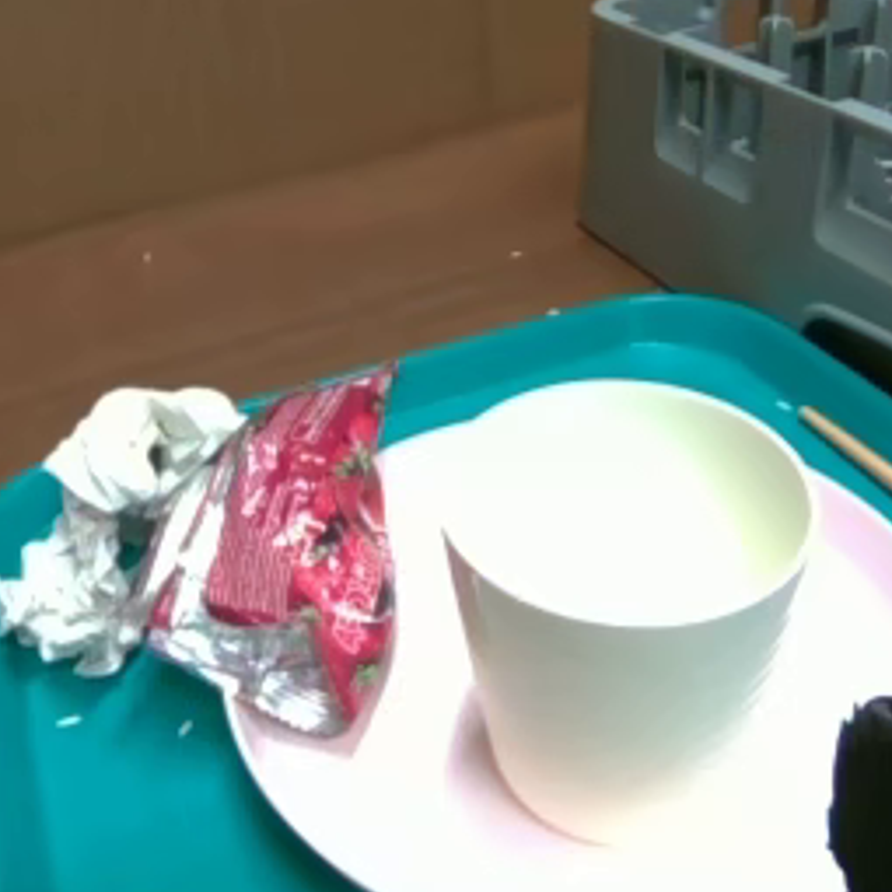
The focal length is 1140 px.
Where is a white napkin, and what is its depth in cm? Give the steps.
Position in the image: (148, 435)
Edge pixels: (43, 655), (167, 393)
Apparent span = √((167 - 43)² + (655 - 393)²) = 290 px
Actual span ≈ 8.4 cm
Distance = focal length × actual span / apparent span = 1140 × 8.4 / 290 = 33.0 cm
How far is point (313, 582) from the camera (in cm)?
29.9
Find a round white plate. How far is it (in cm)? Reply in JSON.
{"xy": [390, 795], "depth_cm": 27.4}
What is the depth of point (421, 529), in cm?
35.2
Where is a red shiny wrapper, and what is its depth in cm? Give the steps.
Position in the image: (267, 578)
Edge pixels: (152, 550), (390, 550)
Apparent span = 390 - 152 = 238 px
Actual span ≈ 6.5 cm
Distance = focal length × actual span / apparent span = 1140 × 6.5 / 238 = 31.1 cm
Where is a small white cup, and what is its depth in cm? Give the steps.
Position in the image: (631, 515)
Edge pixels: (529, 810), (669, 388)
Apparent span = √((669 - 529)² + (810 - 388)²) = 445 px
Actual span ≈ 10.1 cm
Distance = focal length × actual span / apparent span = 1140 × 10.1 / 445 = 25.9 cm
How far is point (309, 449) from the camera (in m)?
0.325
